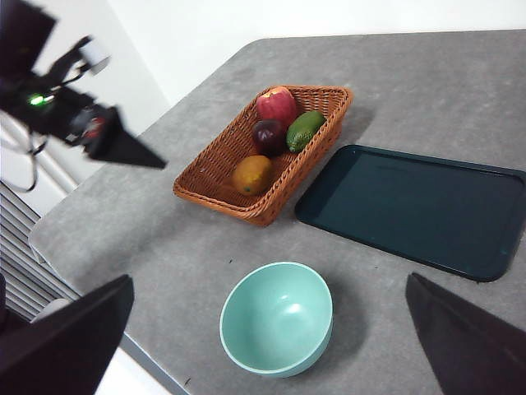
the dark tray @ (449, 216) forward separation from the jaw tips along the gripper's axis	30.2 centimeters
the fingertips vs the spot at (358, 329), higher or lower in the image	Higher
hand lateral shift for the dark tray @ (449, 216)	Right: 21.5 centimeters
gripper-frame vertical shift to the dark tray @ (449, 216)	Down: 11.1 centimeters
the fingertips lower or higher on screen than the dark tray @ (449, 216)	Lower
